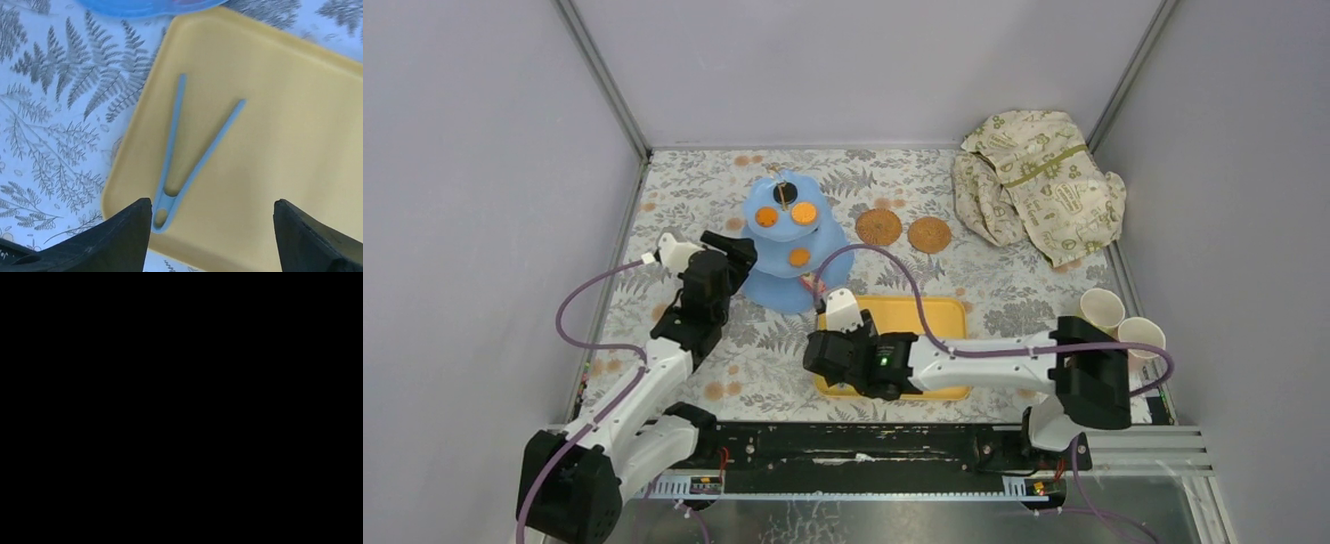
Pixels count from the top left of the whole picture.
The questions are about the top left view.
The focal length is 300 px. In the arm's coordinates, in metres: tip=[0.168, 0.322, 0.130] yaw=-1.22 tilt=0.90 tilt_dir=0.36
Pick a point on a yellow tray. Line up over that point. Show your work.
Yellow tray: at (347, 138)
Going straight down, the gripper lands at: (214, 193)
Error right in the image ≈ 0.121 m
Error up in the image ≈ 0.048 m
Image right, in the arm's axes = (cos(yaw), sin(yaw)) = (cos(-1.22), sin(-1.22)) = (0.344, -0.939)
Image up, in the arm's axes = (-sin(yaw), cos(yaw)) = (0.939, 0.344)
Move = error right × image right + error up × image up = 0.121 × (0.344, -0.939) + 0.048 × (0.939, 0.344) = (0.087, -0.097) m
New position = tip + move = (0.168, 0.322) + (0.087, -0.097) = (0.255, 0.225) m
Length of the move = √(0.087² + (-0.097)²) = 0.130 m
Lined up to begin with (within 0.02 m)? 0.130 ≥ 0.02, so no
